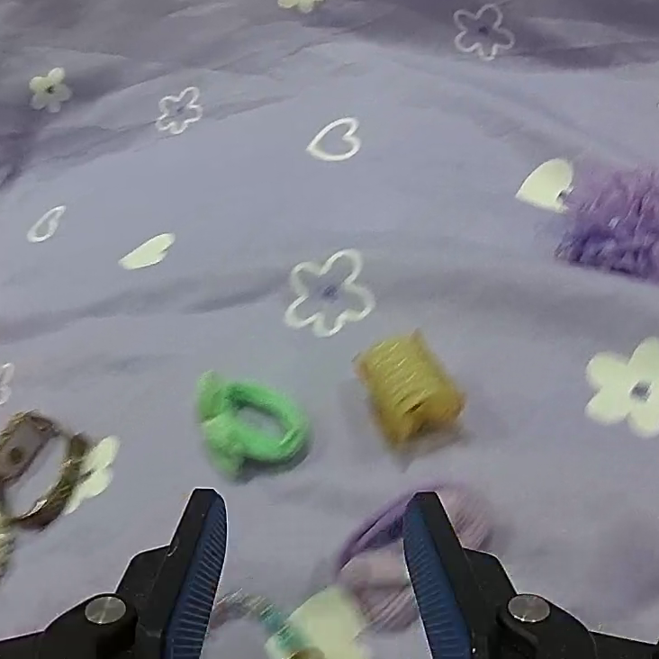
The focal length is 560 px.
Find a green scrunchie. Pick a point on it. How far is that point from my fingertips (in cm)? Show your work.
Where the fingertips would meet: pixel (312, 515), depth ≈ 12.9 cm
Green scrunchie: pixel (233, 444), depth ≈ 21.4 cm
Ahead = object depth - fingertip depth = 21.4 - 12.9 = 8.5 cm
Right of the fingertips ≈ -3.0 cm
Down from the fingertips ≈ -0.4 cm
Distance = √(ahead² + right² + down²) = √(8.5² + (-3.0)² + (-0.4)²) = 9.0 cm
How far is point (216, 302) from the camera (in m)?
0.289
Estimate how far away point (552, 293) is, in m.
0.212
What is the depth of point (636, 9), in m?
0.272
